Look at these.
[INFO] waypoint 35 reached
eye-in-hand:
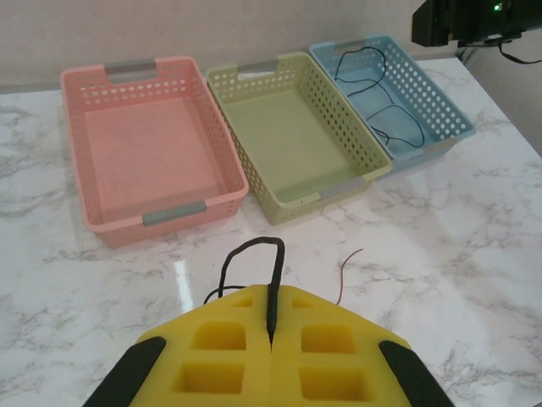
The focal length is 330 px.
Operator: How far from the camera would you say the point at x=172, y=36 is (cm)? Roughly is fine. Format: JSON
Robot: {"answer_cm": 60}
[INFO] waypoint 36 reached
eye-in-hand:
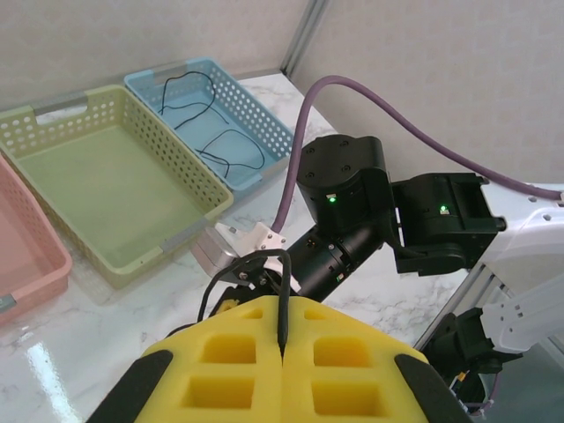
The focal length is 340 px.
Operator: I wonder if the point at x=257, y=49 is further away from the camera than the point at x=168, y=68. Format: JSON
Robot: {"answer": true}
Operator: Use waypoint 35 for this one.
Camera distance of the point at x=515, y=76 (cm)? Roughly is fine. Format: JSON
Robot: {"answer_cm": 80}
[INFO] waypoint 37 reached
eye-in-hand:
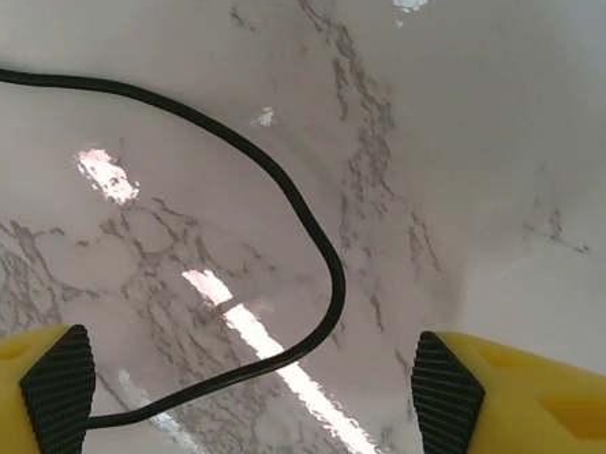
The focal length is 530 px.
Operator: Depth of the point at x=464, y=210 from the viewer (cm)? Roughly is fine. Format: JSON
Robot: {"answer_cm": 12}
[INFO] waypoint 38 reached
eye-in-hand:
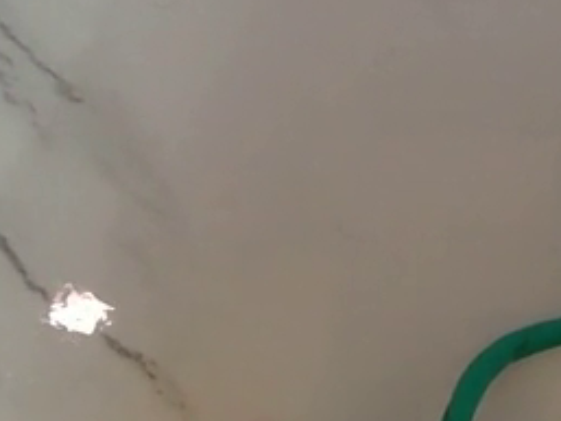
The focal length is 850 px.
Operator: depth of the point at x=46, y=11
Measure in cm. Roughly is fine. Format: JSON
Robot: {"answer_cm": 8}
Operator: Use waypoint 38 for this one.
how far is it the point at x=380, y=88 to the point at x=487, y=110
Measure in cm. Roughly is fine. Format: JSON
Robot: {"answer_cm": 1}
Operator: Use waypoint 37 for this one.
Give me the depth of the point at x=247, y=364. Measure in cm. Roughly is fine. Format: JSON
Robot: {"answer_cm": 13}
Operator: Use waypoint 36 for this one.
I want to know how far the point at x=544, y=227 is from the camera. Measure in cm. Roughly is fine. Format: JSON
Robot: {"answer_cm": 27}
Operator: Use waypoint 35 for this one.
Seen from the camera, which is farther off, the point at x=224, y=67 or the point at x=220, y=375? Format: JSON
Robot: {"answer": "point at x=224, y=67"}
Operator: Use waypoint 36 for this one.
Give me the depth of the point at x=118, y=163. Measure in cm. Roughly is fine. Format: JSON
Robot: {"answer_cm": 58}
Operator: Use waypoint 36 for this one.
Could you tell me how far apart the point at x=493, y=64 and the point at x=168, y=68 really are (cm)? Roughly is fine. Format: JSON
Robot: {"answer_cm": 63}
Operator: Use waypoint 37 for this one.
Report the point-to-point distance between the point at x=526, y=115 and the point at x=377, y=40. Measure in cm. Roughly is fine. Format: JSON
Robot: {"answer_cm": 3}
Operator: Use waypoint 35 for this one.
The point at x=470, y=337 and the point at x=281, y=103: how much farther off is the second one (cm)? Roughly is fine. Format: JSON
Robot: {"answer_cm": 17}
